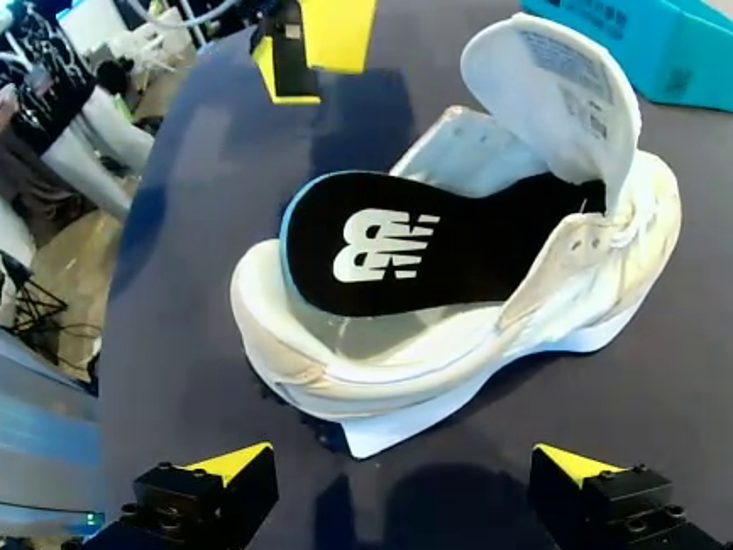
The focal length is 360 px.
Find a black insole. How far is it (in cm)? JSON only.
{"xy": [374, 242], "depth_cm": 13.9}
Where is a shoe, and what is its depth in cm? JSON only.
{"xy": [383, 378], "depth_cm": 12.0}
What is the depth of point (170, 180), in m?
0.32
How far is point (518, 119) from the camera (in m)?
0.12
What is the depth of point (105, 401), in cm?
22.3
